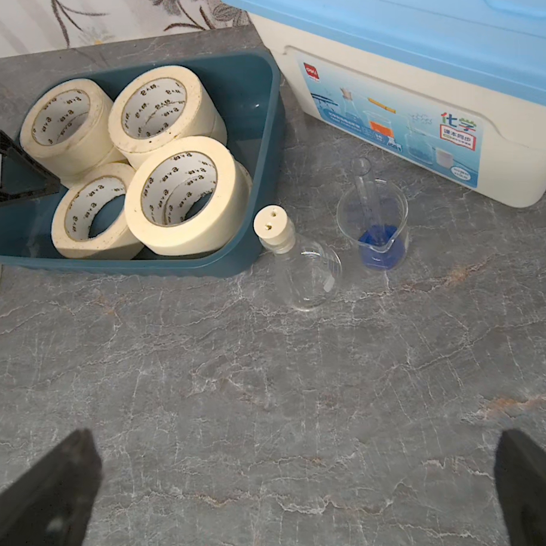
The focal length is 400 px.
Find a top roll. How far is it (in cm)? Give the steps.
Pixel: (162, 108)
Opposite edges: (108, 128), (211, 100)
Size in pixels = sqrt((211 - 108)**2 + (128 - 100)**2) = 107 px
True size ~ 12.4 cm
Distance = focal length * true size / size in pixels = 400 * 12.4 / 107 = 46.4 cm
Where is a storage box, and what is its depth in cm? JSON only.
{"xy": [481, 8], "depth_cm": 24.6}
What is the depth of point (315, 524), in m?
0.31
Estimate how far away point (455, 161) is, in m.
0.35
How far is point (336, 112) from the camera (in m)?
0.42
